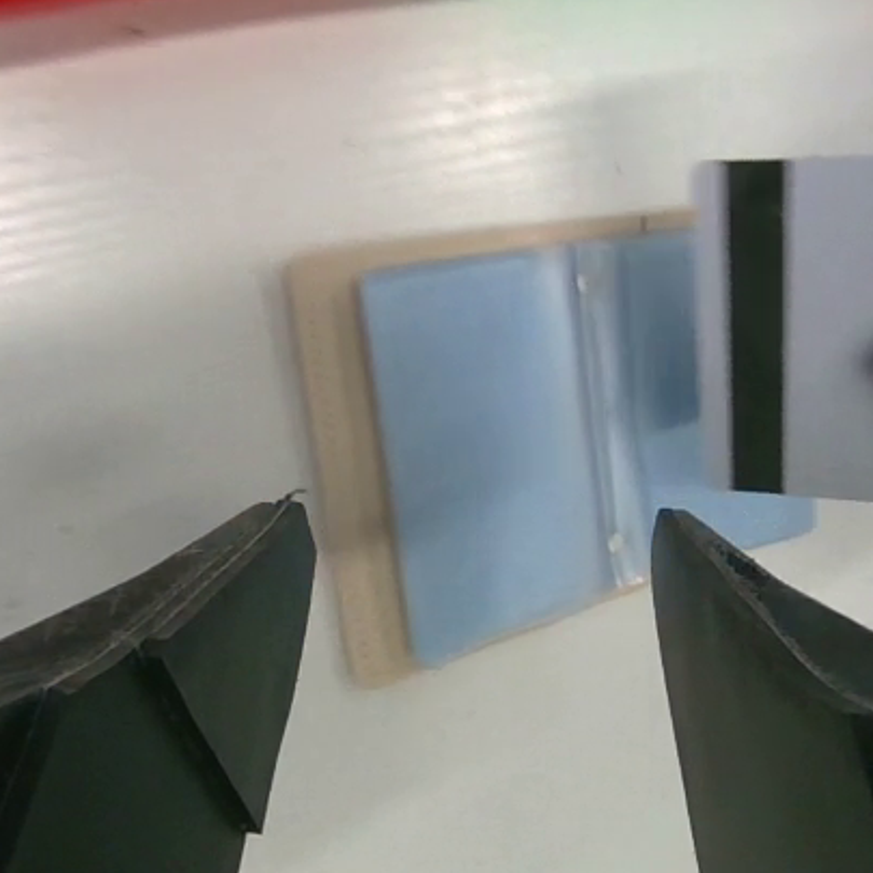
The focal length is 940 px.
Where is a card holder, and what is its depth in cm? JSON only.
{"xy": [529, 341], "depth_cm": 23.8}
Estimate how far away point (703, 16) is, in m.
0.262
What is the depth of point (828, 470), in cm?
21.3
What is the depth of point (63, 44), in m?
0.180
